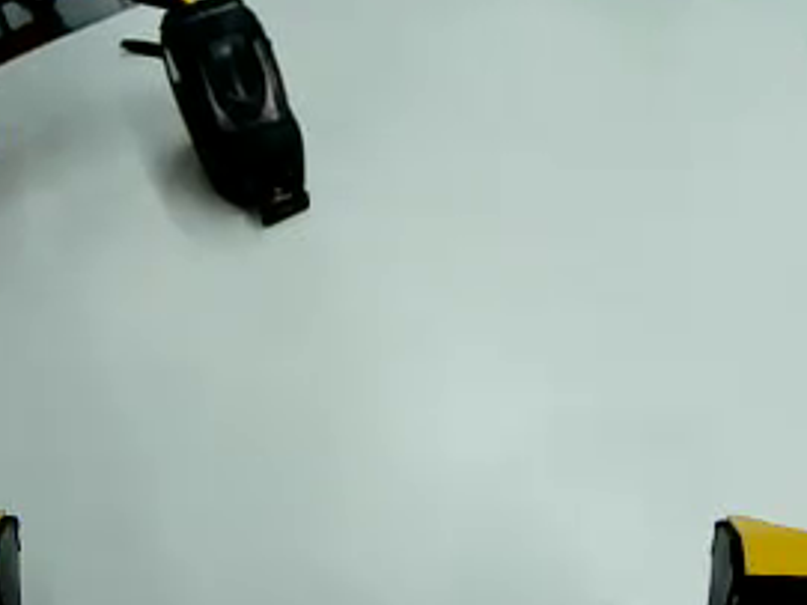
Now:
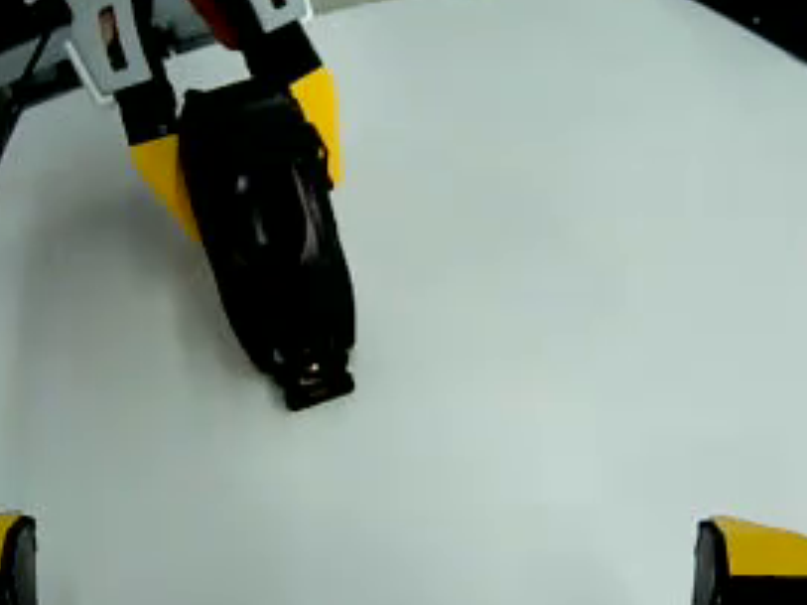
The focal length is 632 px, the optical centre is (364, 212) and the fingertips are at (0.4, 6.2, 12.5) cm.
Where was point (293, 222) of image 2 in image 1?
[258, 83]
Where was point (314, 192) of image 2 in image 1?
[270, 64]
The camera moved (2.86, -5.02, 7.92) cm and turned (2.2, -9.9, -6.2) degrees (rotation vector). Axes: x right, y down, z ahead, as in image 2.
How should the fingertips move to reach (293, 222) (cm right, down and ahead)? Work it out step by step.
Same point in image 1: (258, 83)
Lens distortion: small
With the camera's turn undone = (258, 83) rotated by (-2.2, 9.9, 6.2) degrees = (381, 105)
Parallax in y = 105 - 222 = -117 px
Pixels from centre = 105 - 212 = -107 px
Depth = (focal length * move down - pixels from centre * move ahead) / parallax = (632 * (-5.02) - (-107) * 7.92) / (-117) = (-3172.64 - (-847.44)) / (-117) = -2325.2 / (-117) = 19.9 cm
Right of the camera = (x - centre x) * depth / focal length = (293 - 364) * 19.9 / 632 = -2.2 cm
Down from the camera = (y - centre y) * depth / focal length = (222 - 212) * 19.9 / 632 = 0.3 cm
Offset = (right, down, depth) - fingertips = (-2.2, 0.3, 19.9) - (0.4, 6.2, 12.5) = (-2.6, -5.9, 7.4) cm
Between the fingers? no
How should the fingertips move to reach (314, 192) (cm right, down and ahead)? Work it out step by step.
Same point in image 1: (270, 64)
Lens distortion: small
With the camera's turn undone = (270, 64) rotated by (-2.2, 9.9, 6.2) degrees = (395, 87)
Parallax in y = 87 - 192 = -105 px
Pixels from centre = 87 - 212 = -125 px
Depth = (focal length * move down - pixels from centre * move ahead) / parallax = (632 * (-5.02) - (-125) * 7.92) / (-105) = (-3172.64 - (-990)) / (-105) = -2182.64 / (-105) = 20.8 cm
Right of the camera = (x - centre x) * depth / focal length = (314 - 364) * 20.8 / 632 = -1.6 cm
Down from the camera = (y - centre y) * depth / focal length = (192 - 212) * 20.8 / 632 = -0.7 cm
Offset = (right, down, depth) - fingertips = (-1.6, -0.7, 20.8) - (0.4, 6.2, 12.5) = (-2.0, -6.9, 8.3) cm
Between the fingers? no
